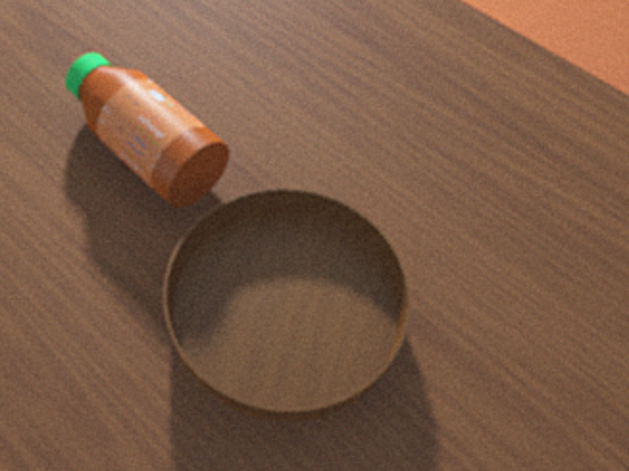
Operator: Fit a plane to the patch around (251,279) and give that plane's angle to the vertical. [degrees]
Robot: 90
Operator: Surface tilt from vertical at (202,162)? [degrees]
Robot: 0
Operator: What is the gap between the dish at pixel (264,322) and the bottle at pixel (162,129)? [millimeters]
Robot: 23
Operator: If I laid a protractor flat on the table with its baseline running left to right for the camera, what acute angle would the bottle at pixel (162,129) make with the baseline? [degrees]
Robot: 44
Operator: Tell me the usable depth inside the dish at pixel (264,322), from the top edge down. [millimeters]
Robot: 20
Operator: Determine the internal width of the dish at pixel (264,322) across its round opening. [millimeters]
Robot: 123
